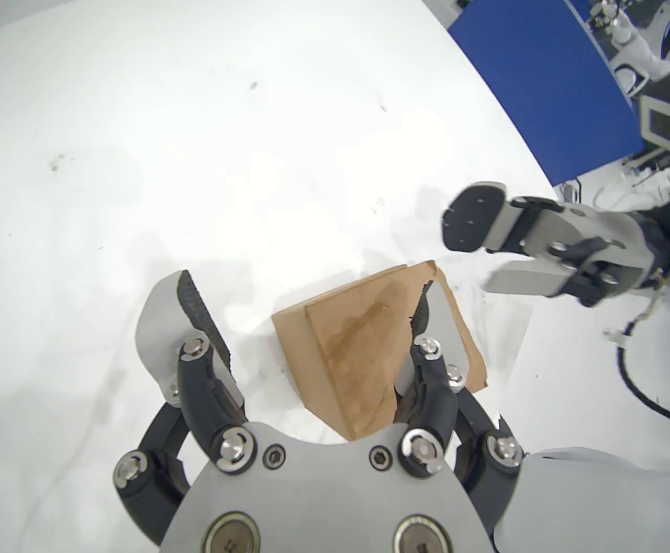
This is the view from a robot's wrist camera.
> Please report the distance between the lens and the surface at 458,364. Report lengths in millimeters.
I'd estimate 85 mm.
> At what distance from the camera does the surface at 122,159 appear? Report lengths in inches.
The surface at 122,159 sits about 6.8 in away.
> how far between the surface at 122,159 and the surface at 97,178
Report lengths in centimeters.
That's roughly 2.2 cm.
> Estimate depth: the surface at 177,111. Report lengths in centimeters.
It's about 19.7 cm away.
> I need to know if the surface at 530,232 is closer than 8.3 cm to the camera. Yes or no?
no
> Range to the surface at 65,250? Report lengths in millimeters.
About 150 mm.
